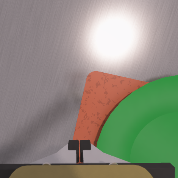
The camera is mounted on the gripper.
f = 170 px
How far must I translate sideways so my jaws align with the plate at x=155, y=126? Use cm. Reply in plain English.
Centering the tool tip on the plate calls for a sideways translation of 11.1 cm to the right.
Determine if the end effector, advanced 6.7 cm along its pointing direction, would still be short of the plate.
Yes
